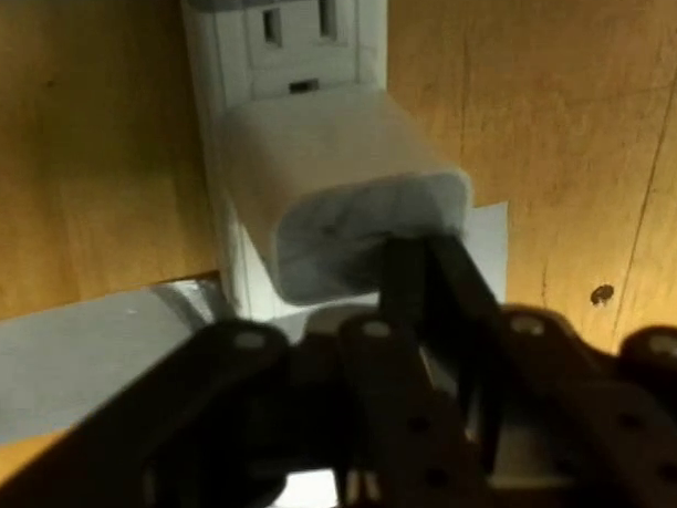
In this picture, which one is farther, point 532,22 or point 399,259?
point 532,22

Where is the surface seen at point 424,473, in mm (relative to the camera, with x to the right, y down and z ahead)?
(9, 24, 88)

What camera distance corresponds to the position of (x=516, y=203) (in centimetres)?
26.5

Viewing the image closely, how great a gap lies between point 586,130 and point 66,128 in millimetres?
156

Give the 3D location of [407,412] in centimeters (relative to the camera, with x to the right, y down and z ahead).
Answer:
(0.8, 1.9, 9.9)

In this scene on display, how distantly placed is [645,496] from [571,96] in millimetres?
182

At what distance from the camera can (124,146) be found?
0.681ft

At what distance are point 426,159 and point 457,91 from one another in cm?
7.6

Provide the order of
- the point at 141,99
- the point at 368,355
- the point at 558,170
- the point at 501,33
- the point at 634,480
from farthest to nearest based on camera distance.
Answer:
the point at 558,170 > the point at 501,33 > the point at 141,99 > the point at 368,355 > the point at 634,480

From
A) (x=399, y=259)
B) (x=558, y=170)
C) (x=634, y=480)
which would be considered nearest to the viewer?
(x=634, y=480)

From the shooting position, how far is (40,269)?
0.216 meters

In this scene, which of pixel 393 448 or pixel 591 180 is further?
pixel 591 180

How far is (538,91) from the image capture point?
0.799 feet

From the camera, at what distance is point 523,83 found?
240 mm

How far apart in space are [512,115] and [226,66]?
0.333 ft

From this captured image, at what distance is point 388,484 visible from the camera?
0.085 metres

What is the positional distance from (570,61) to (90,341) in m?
0.162

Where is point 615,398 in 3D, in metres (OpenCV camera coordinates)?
(0.035, 0.018, 0.104)

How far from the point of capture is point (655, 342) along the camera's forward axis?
12.8 cm

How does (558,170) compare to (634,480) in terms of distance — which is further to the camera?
(558,170)

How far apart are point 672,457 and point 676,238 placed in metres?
0.223

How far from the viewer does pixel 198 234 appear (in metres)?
0.228

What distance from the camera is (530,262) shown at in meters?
0.283
